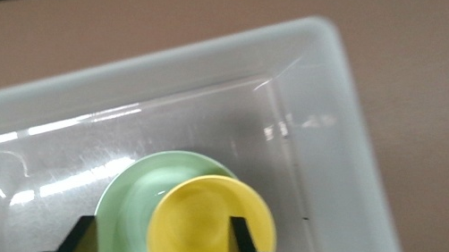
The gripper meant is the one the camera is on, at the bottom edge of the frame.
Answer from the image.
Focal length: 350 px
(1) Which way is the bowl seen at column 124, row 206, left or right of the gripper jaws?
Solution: Left.
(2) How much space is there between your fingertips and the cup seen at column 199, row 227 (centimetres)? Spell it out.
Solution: Ten centimetres.
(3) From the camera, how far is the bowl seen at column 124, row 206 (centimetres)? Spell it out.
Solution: Twenty-nine centimetres.
